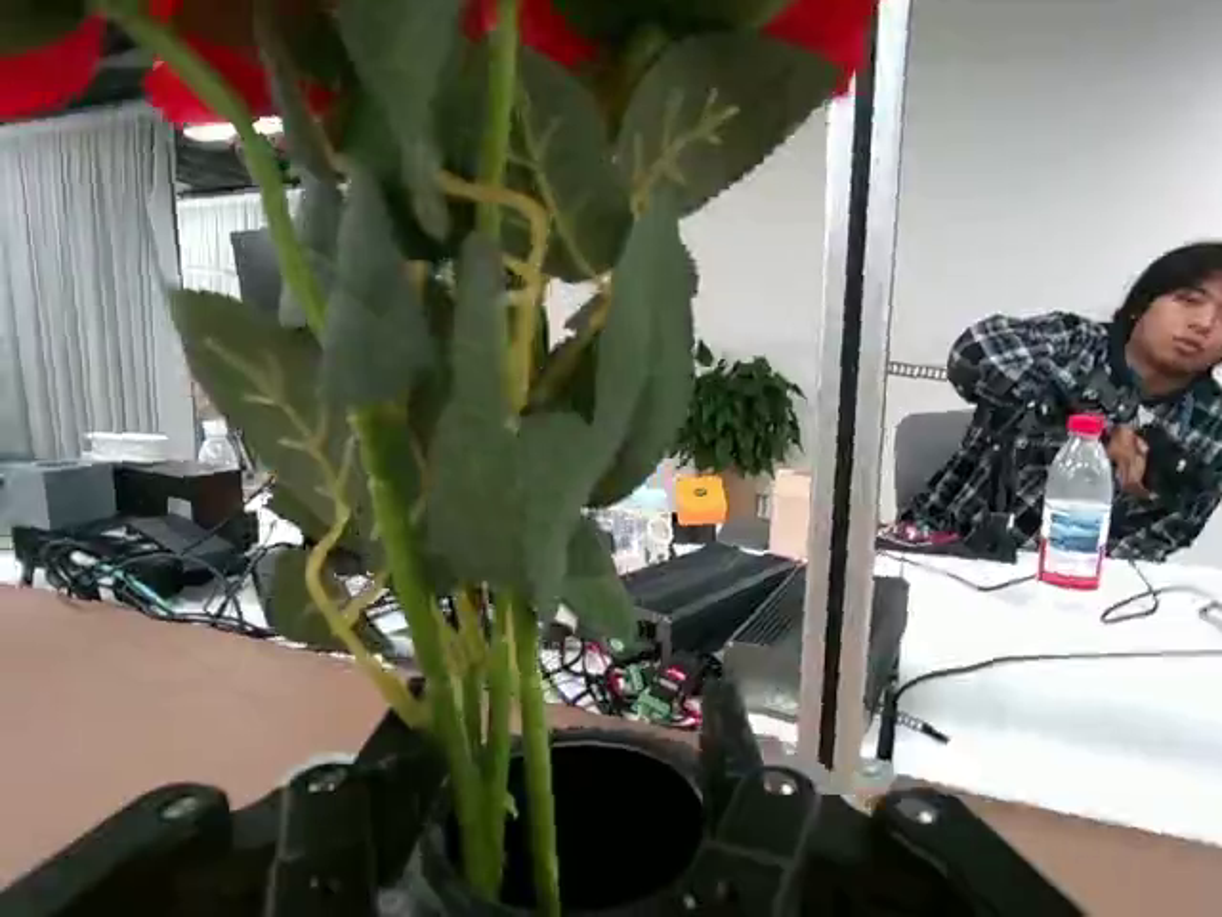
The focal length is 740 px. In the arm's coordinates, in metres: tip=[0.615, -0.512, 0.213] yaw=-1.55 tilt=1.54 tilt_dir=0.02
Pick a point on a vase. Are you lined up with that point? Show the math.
Vase: at (631, 810)
Where the gripper would land, going straight down: (575, 709)
Offset right in the image ≈ 0.012 m
Offset up in the image ≈ 0.015 m (measured in the arm's xy plane; from this camera angle, the point appears below the landing spot)
Image right, in the arm's axes = (cos(yaw), sin(yaw)) = (cos(-1.55), sin(-1.55)) = (0.021, -1.000)
Image up, in the arm's axes = (-sin(yaw), cos(yaw)) = (1.000, 0.021)
Move = offset right · image right + offset up · image up = 0.012 · (0.021, -1.000) + 0.015 · (1.000, 0.021) = (0.015, -0.012) m
Goal = tip + move = (0.615, -0.512) + (0.015, -0.012) = (0.630, -0.524) m
Distance to move = √(0.015² + (-0.012)²) = 0.019 m
Lined up (within 0.02 m)? 0.019 < 0.02, so yes
